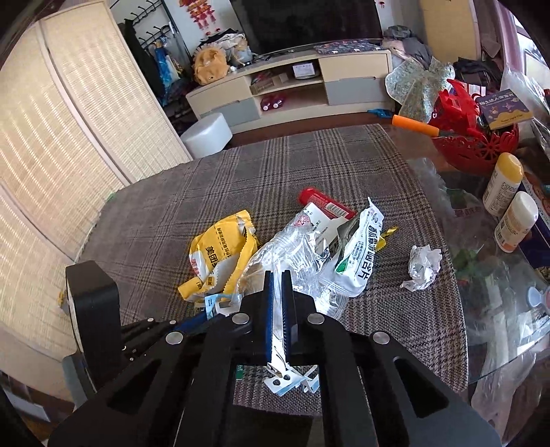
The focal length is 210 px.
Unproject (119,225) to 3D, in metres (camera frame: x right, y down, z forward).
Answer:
(-0.460, -0.003, 0.510)

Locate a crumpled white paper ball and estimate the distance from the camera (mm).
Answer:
[422,268], 192 mm

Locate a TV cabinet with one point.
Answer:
[295, 89]

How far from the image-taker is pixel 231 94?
127.7cm

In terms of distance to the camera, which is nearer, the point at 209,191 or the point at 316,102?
the point at 209,191

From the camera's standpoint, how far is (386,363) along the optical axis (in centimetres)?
5.1

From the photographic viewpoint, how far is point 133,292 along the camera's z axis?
333 millimetres

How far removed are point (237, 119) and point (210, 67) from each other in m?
0.470

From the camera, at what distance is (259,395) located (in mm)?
183

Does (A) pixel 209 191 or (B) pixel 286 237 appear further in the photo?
(A) pixel 209 191

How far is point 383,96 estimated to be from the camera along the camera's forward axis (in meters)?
1.109

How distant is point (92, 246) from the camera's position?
51.6 cm

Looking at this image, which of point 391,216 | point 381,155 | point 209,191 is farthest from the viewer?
point 209,191

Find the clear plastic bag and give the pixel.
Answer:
(292, 254)

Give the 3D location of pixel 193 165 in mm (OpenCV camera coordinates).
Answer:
(-232, -173, 556)

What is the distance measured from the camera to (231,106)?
53.24 inches

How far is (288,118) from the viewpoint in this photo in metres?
1.397

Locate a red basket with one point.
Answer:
(474,141)

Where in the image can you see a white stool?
(206, 134)

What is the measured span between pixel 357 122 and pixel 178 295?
1.387 metres

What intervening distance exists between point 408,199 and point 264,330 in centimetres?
30.3

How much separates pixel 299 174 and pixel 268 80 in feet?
4.220

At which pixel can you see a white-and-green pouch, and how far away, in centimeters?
[357,254], 19.9 centimeters
